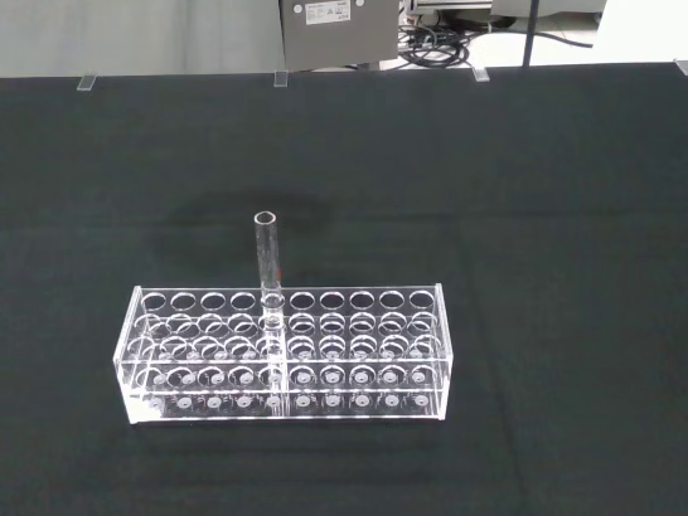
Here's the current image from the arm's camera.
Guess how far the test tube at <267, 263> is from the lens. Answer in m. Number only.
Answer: 0.590
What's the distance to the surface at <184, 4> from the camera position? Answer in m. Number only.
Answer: 1.968
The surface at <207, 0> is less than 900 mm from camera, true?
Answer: nope
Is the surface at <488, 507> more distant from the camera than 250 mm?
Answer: yep
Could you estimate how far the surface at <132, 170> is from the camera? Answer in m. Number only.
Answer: 0.883
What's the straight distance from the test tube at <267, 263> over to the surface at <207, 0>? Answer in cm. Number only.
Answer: 158.1
